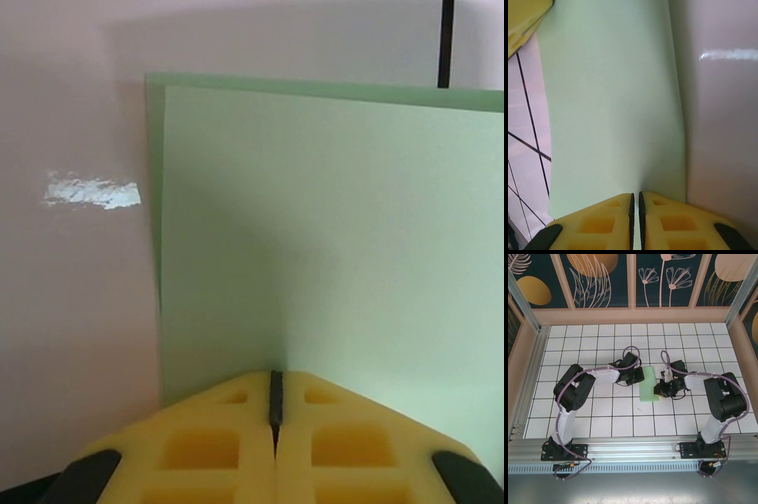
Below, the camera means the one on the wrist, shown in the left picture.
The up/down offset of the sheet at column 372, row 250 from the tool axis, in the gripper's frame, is 23 mm up.
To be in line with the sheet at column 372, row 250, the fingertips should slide 19 mm to the right.
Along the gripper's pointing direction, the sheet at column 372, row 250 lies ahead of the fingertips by 15 mm.
